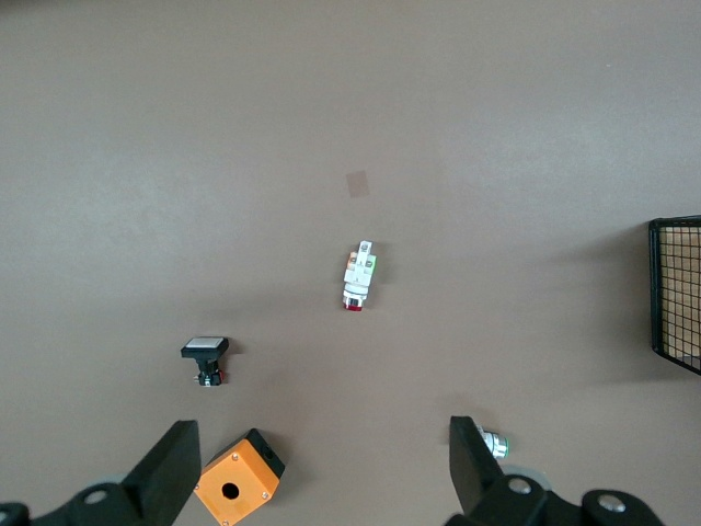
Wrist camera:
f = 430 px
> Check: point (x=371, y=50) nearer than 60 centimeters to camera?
Yes.
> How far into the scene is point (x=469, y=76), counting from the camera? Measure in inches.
19.2
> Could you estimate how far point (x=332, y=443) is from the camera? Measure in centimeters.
55.7
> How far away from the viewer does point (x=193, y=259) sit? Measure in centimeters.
54.8
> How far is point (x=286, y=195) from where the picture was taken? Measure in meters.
0.526
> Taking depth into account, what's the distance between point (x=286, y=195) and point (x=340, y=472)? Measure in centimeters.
36.9
